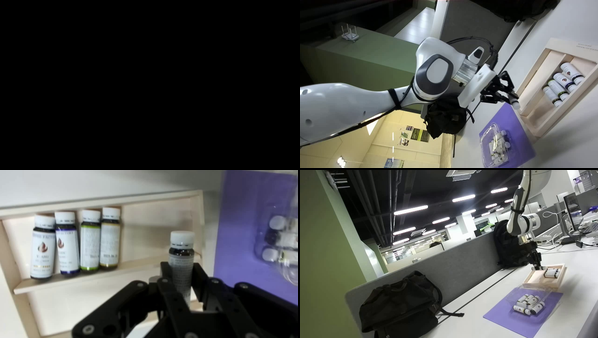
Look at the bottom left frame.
**Please tell me the depth of the spot at x=118, y=236 as seen from the camera. Measure in mm. Tell me briefly.**
It's 230 mm away.

**Range to the wooden tray at x=139, y=198? Measure in mm. Tell me briefly.**
I'd say 233 mm.

**distance camera the small bottle at x=182, y=273
Measure in mm. Tell me briefly.**
About 159 mm.

**What's the distance to the spot at x=283, y=255 from the camera position? Measure in mm. Tell me briefly.**
Close to 279 mm.

**Distance of the spot at x=36, y=184 from the lens? Measure in mm. Tell me briefly.**
206 mm or so.

**How far back from the lens is the spot at x=285, y=284? Measure in mm. Tell me briefly.**
It's roughly 325 mm from the lens.

**Which has the lower depth value, the spot at x=68, y=286 or the spot at x=248, y=285? Tell me briefly.**
I'd say the spot at x=248, y=285.

**If I'm looking through this camera, how far away is the spot at x=53, y=183? Measure in mm. Tell me briefly.**
It's roughly 209 mm from the lens.

